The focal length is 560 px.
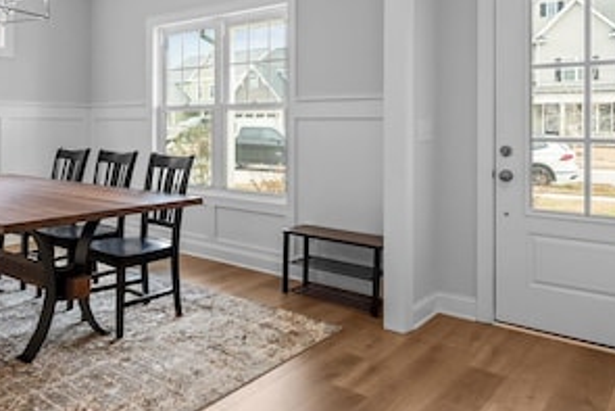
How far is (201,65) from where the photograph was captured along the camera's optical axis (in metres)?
4.71

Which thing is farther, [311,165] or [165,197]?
[311,165]

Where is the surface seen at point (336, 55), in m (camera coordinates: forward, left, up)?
(3.86, -0.19, 1.07)

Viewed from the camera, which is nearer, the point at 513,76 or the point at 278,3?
the point at 513,76

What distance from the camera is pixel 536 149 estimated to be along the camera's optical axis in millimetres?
3210

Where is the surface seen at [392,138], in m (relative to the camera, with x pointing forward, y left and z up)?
(3.25, -0.47, 0.40)

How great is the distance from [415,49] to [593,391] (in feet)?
6.03

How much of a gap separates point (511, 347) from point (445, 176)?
3.25 ft

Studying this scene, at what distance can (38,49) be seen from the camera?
495 centimetres

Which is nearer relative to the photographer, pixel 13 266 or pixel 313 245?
pixel 13 266

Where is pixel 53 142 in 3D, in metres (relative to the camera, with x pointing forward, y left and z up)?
(5.24, 2.54, 0.63)

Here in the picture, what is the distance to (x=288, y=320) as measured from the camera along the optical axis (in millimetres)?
3356

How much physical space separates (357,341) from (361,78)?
1.70 metres

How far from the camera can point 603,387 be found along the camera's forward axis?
9.08 ft

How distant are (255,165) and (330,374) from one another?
7.05 feet

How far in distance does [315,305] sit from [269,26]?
213 cm

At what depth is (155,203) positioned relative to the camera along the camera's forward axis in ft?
9.16

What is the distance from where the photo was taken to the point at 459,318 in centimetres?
356

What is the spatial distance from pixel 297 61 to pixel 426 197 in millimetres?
1393

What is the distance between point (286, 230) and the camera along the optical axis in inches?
156

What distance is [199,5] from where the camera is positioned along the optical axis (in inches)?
177

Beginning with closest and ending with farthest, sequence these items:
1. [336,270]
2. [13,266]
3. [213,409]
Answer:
1. [213,409]
2. [13,266]
3. [336,270]

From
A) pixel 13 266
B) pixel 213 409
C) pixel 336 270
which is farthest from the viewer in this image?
pixel 336 270
